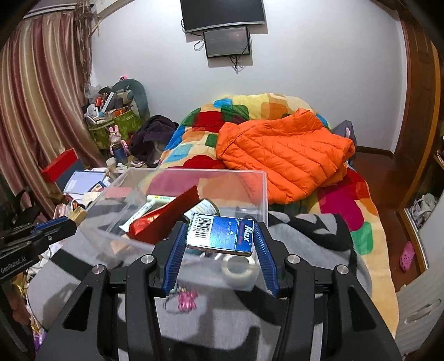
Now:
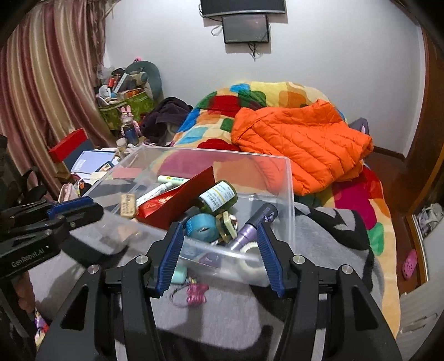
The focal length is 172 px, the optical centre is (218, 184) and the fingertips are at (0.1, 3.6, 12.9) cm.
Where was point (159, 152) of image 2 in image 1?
[146, 173]
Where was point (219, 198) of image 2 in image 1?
[202, 215]
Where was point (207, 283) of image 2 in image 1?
[196, 290]
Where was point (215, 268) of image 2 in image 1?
[203, 277]
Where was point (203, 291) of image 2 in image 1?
[193, 298]
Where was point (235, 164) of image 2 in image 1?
[220, 180]
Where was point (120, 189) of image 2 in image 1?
[113, 209]
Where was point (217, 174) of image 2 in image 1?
[202, 191]
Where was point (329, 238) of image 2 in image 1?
[309, 243]
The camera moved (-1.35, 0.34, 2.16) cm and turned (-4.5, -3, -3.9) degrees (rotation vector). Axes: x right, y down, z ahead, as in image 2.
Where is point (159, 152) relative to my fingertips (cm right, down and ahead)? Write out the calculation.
Same point in image 1: (146, 173)
Lens distortion: small
With the camera's turn undone = (146, 173) rotated by (4.5, 3, 3.9) degrees = (157, 155)
Parallax in y = 155 - 152 = 3 px, too small to triangulate
Depth ≈ 28.6 cm
Right of the camera ≈ -10.3 cm
Down from the camera ≈ -5.6 cm
Offset = (right, down, depth) - fingertips = (-10.3, -5.6, 28.6) - (0.1, 3.6, 12.9) = (-10.4, -9.2, 15.7) cm
Between the fingers? no
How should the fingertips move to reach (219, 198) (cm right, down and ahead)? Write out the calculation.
Same point in image 1: (202, 215)
Lens distortion: small
With the camera's turn undone = (202, 215) rotated by (4.5, 3, 3.9) degrees = (210, 200)
Parallax in x = 210 - 219 = -9 px, too small to triangulate
Depth ≈ 22.0 cm
Right of the camera = (x - centre x) × depth / focal length = (219 - 218) × 22.0 / 172 = 0.1 cm
Down from the camera = (y - centre y) × depth / focal length = (198 - 184) × 22.0 / 172 = 1.8 cm
Offset = (right, down, depth) - fingertips = (0.1, 1.8, 22.0) - (0.1, 3.6, 12.9) = (0.0, -1.8, 9.1) cm
Between the fingers? no
